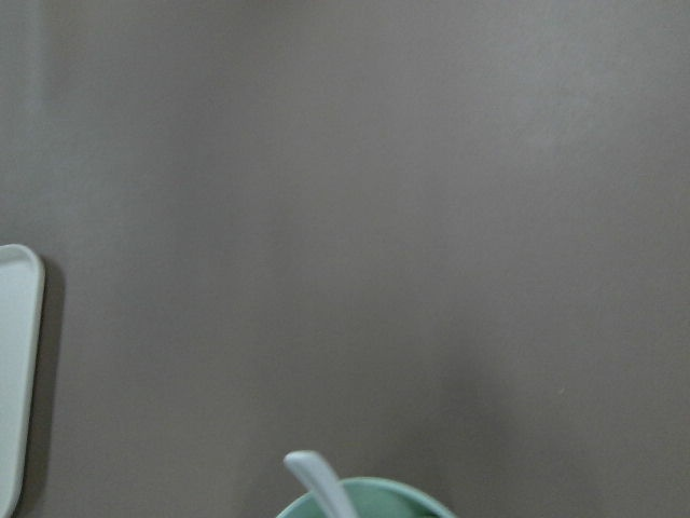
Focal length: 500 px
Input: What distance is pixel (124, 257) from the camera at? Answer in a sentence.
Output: It's roughly 39.4 centimetres from the lens.
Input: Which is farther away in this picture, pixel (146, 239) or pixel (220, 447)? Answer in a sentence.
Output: Pixel (146, 239) lies farther out.
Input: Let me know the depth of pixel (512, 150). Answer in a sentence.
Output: The camera is 34.9 centimetres from pixel (512, 150).
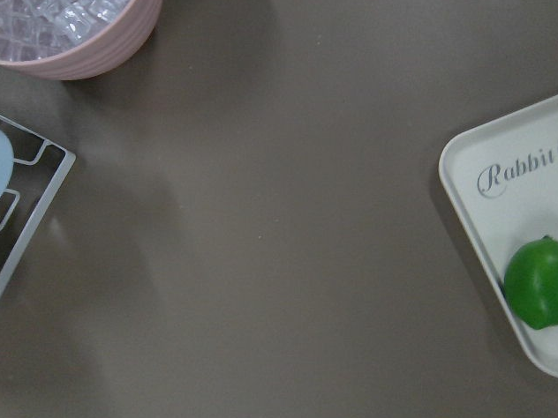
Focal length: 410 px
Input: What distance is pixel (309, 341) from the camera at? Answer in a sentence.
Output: It's roughly 35.5 centimetres from the lens.
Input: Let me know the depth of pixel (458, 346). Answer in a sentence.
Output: The camera is 34.4 centimetres from pixel (458, 346).
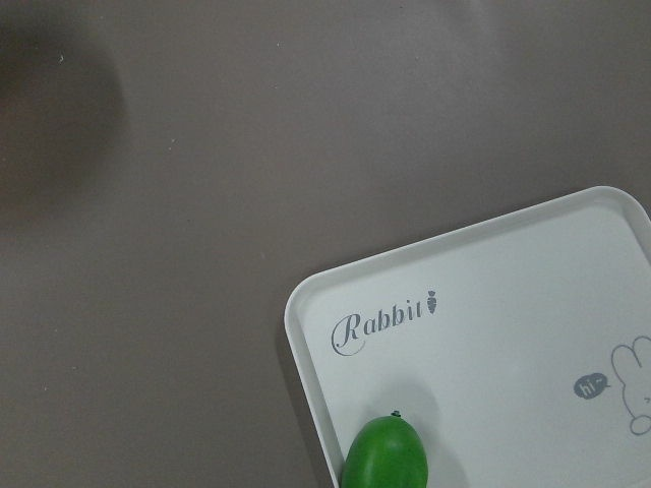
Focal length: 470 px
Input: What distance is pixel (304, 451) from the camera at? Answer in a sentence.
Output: It's roughly 32.2 centimetres from the lens.
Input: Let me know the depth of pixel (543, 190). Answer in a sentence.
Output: The camera is 39.6 centimetres from pixel (543, 190).
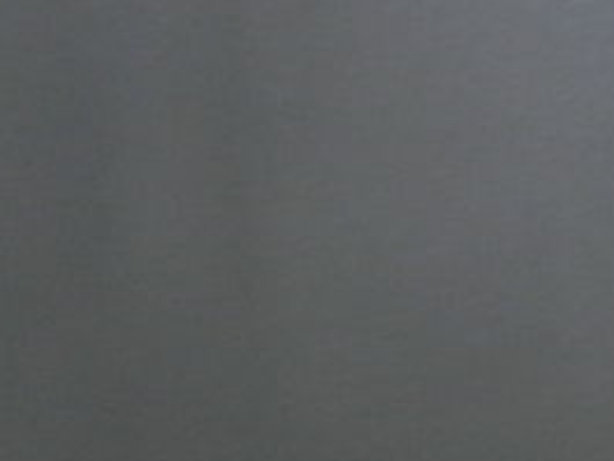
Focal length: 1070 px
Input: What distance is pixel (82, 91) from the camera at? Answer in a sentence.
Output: It's roughly 27.3 centimetres from the lens.
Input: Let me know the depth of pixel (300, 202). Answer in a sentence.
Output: The camera is 25.7 centimetres from pixel (300, 202).
